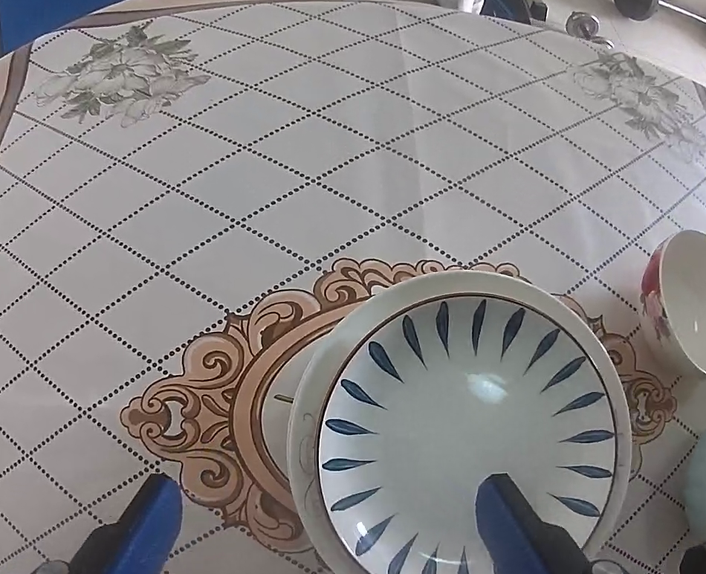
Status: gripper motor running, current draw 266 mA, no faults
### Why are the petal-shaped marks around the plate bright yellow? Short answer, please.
They're dark blue, not yellow.

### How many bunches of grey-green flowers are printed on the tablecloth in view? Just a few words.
Two bunches

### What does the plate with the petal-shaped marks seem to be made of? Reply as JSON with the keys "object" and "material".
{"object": "plate", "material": "glazed ceramic"}

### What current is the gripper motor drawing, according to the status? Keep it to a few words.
266 mA

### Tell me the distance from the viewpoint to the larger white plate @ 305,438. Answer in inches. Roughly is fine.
9

